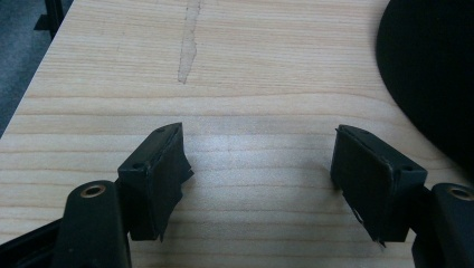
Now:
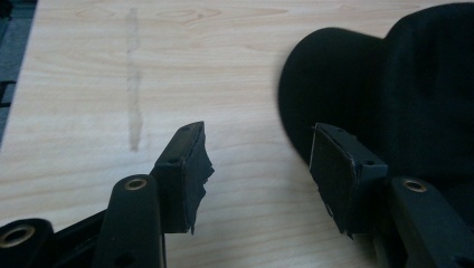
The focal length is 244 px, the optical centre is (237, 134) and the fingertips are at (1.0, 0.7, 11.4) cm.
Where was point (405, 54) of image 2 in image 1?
out of view
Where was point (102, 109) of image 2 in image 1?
[152, 35]
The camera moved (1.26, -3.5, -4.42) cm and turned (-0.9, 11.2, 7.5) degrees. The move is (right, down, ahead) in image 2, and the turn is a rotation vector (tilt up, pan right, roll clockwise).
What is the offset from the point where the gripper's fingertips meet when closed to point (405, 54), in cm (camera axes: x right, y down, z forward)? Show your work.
In image 1: out of view, so can't triangulate
Estimated depth ≈ 15.5 cm
Right of the camera ≈ 10.8 cm
Down from the camera ≈ -5.2 cm
From the fingertips = (right, down, depth) − fingertips = (10.8, -5.2, 15.5) − (1.0, 0.7, 11.4) = (9.8, -5.9, 4.1) cm
Between the fingers? no
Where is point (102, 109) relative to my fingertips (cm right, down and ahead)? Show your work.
In image 1: (152, 35)
Lens distortion: small
Corrected for the turn = (152, 35) rotated by (0.9, -11.2, -7.5) degrees = (79, 37)
Parallax in y = 37 − 109 = -72 px
Pixels from centre = 37 − 134 = -97 px
Depth = (focal length × move down − pixels from centre × move ahead) ÷ parallax = (244 × (-3.5) − (-97) × (-4.42)) ÷ (-72) = (-854 − 428.74) ÷ (-72) = -1282.74 ÷ (-72) = 17.8 cm
Right of the camera = (x − centre x) × depth ÷ focal length = (102 − 237) × 17.8 ÷ 244 = -9.8 cm
Down from the camera = (y − centre y) × depth ÷ focal length = (109 − 134) × 17.8 ÷ 244 = -1.8 cm
From the fingertips = (right, down, depth) − fingertips = (-9.8, -1.8, 17.8) − (1.0, 0.7, 11.4) = (-10.8, -2.5, 6.4) cm
Between the fingers? no
